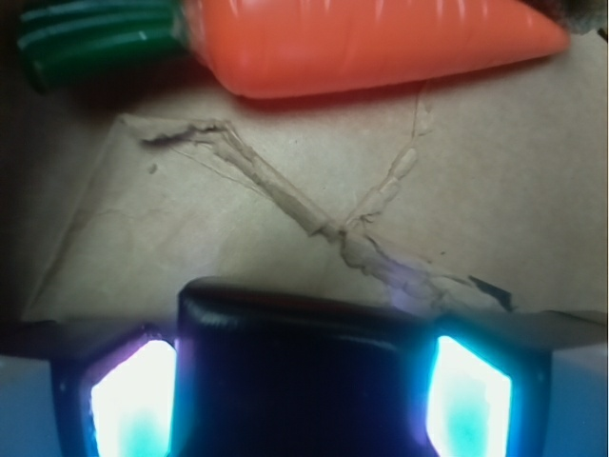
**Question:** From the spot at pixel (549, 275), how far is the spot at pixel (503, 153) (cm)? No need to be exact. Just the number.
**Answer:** 3

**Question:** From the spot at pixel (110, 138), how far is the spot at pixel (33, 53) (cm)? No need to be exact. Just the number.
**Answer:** 2

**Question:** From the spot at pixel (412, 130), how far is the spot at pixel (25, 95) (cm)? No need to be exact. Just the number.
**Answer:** 9

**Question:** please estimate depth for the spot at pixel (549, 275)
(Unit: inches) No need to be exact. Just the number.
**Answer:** 3

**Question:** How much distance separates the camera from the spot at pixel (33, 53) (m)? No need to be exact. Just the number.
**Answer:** 0.05

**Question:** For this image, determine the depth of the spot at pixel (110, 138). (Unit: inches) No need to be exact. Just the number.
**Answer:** 3

